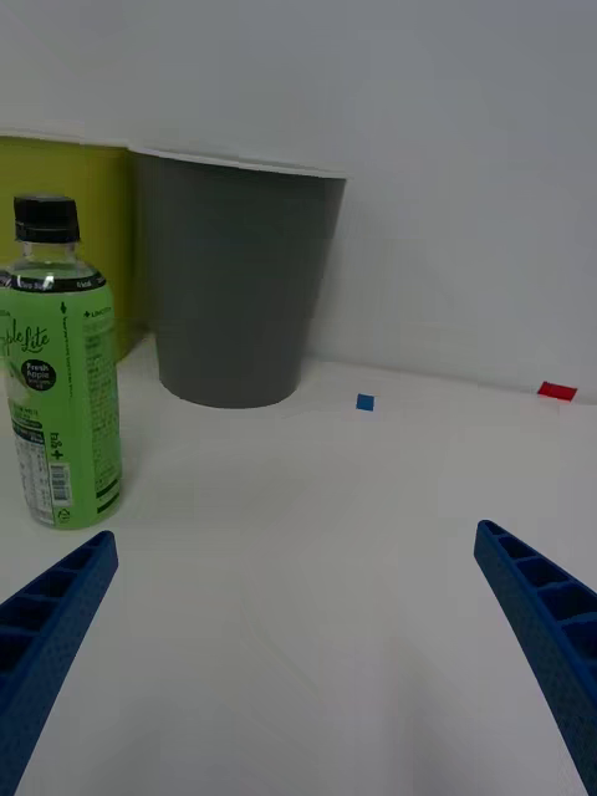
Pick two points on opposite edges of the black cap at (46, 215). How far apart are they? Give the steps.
Real size ≈ 2.3 cm
Edges: (46, 195), (46, 241)
Size in the image = 241 − 195 = 46 px
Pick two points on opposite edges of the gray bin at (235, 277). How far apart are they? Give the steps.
Real size ≈ 16.4 cm
Edges: (147, 274), (316, 294)
Size in the image = √((316 − 147)² + (294 − 274)²) = 170 px
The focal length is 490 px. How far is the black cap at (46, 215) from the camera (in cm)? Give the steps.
Distance from the camera = focal length × real size ÷ size in the image = 490 × 2.3 ÷ 46 = 24.5 cm
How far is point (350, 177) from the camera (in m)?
0.546
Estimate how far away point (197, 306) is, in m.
0.444
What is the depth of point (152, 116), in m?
0.543
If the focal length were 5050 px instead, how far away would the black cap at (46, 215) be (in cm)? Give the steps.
Distance from the camera = focal length × real size ÷ size in the image = 5050 × 2.3 ÷ 46 = 252.5 cm
